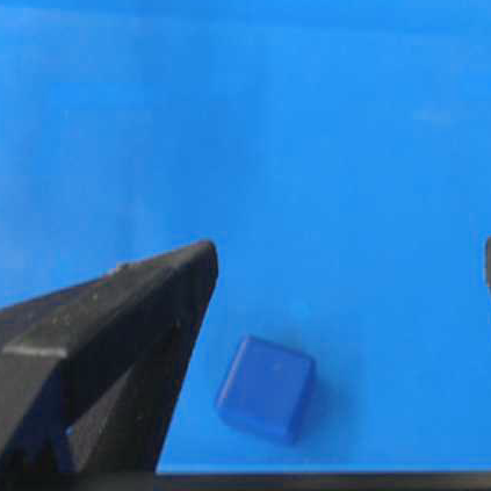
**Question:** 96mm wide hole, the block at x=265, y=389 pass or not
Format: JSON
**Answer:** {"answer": true}

